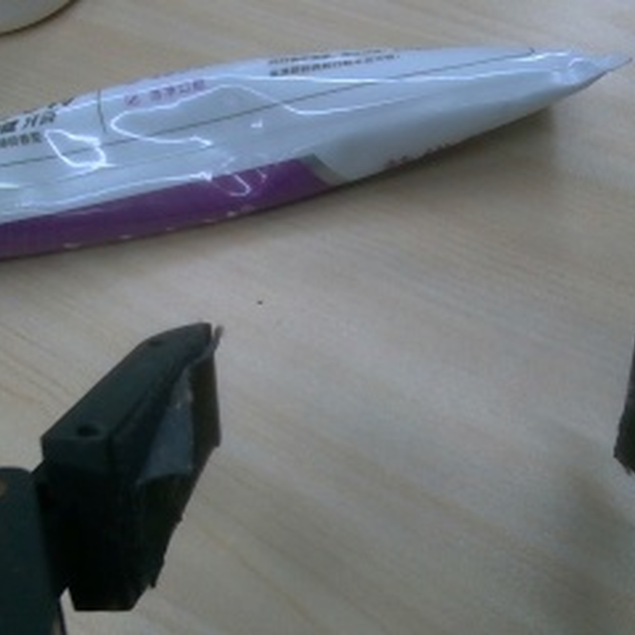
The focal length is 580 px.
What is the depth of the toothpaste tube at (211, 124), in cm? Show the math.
Real size: about 3.7 cm
Opposite edges: (200, 71), (231, 218)
Size in pixels = sqrt((231 - 200)^2 + (218 - 71)^2) = 150 px
Distance = focal length * real size / size in pixels = 580 * 3.7 / 150 = 14.3 cm
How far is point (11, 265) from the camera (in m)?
0.160
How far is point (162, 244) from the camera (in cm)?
15.7
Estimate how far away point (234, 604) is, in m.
0.116
